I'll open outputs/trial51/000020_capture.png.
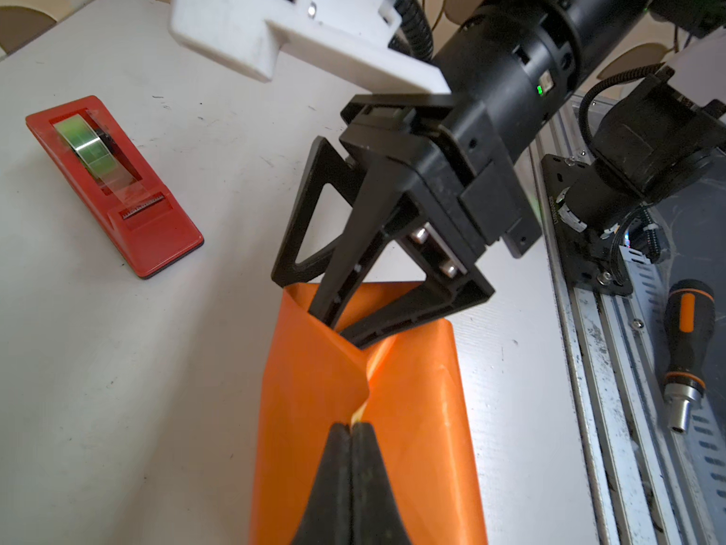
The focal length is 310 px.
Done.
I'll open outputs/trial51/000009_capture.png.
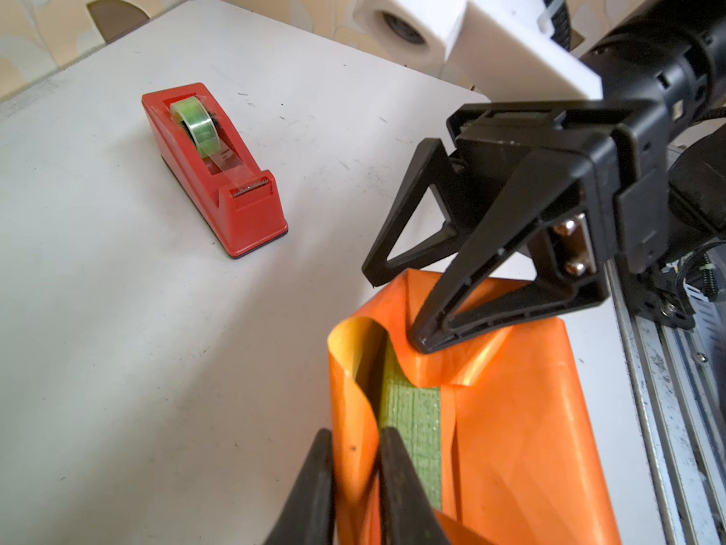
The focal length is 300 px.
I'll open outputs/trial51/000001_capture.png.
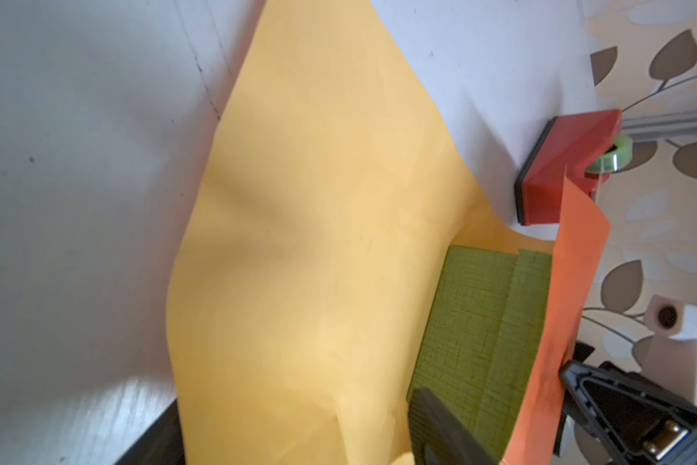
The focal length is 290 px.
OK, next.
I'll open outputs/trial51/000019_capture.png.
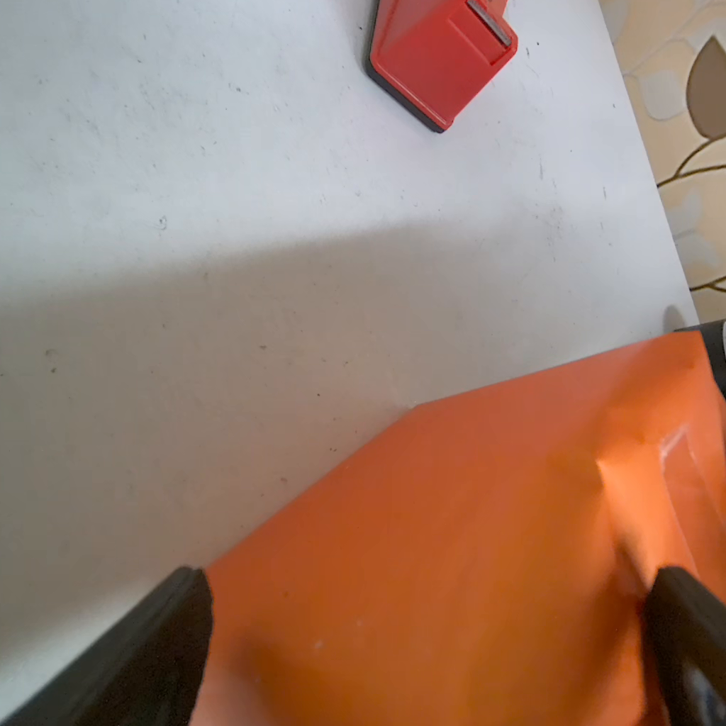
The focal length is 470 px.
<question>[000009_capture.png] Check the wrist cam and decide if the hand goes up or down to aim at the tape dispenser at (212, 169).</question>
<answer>Up.</answer>
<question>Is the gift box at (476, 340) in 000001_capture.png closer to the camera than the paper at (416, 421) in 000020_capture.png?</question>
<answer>No.</answer>
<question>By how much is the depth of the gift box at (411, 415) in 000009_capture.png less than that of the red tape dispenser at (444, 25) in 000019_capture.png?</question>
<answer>11.4 cm.</answer>
